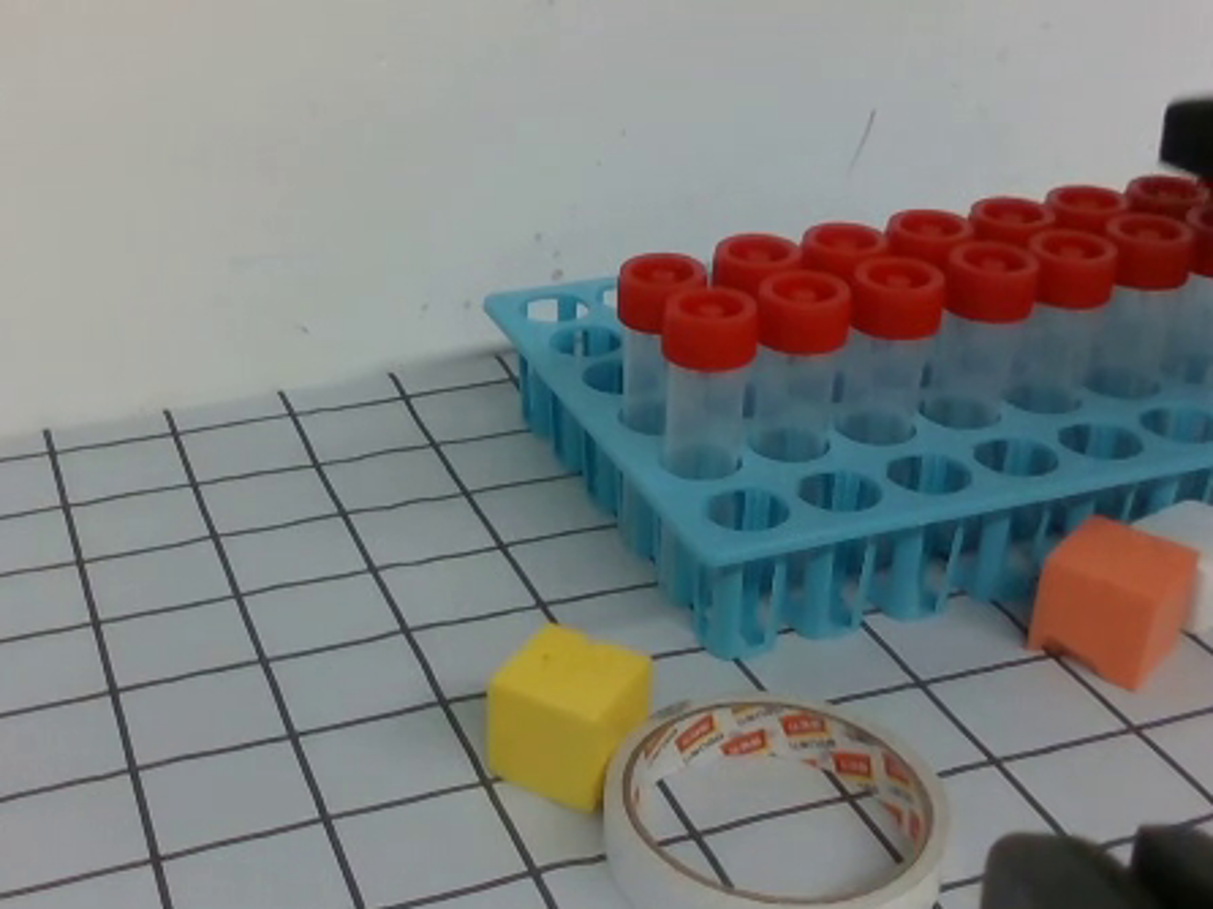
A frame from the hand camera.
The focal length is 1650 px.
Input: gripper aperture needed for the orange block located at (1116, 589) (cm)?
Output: 5 cm, roughly.
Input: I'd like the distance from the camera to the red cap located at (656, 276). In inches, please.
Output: That's 21 in.
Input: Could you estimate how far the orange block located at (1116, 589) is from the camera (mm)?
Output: 506 mm.
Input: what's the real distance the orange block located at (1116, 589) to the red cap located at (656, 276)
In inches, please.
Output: roughly 7 in
